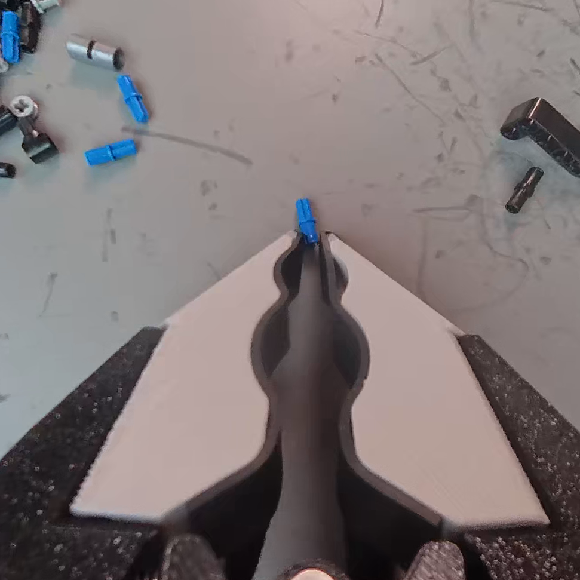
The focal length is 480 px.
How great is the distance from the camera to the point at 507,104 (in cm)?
16.1

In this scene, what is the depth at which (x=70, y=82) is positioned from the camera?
6.57 inches

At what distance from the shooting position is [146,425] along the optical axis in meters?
0.078

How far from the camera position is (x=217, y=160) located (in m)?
0.161

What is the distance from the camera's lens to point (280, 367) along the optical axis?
0.149m

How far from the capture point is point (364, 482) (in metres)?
0.069

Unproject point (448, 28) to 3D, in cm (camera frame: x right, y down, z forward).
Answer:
(5.6, -9.2, 16.6)

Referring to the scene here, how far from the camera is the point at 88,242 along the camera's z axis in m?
0.157

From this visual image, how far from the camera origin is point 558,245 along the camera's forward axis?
0.152 meters

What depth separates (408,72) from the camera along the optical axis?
6.46 inches
